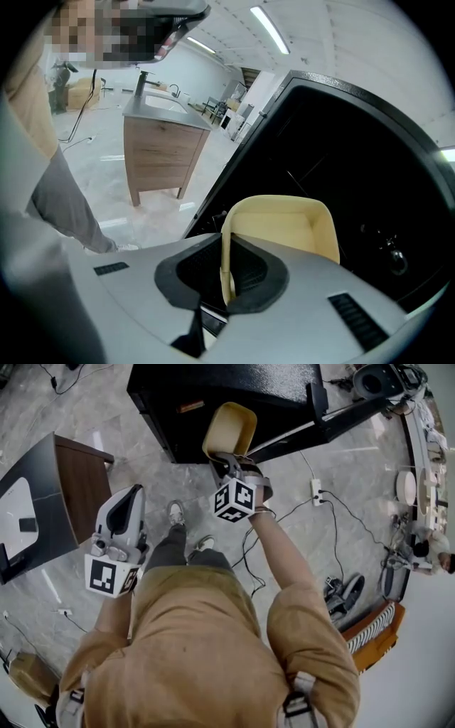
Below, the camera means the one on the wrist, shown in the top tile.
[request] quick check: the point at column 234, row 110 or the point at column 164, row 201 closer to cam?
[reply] The point at column 164, row 201
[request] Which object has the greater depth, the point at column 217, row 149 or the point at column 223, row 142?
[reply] The point at column 223, row 142
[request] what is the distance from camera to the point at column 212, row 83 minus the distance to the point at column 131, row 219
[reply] 3.64m
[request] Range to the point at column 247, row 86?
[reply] 3.94m
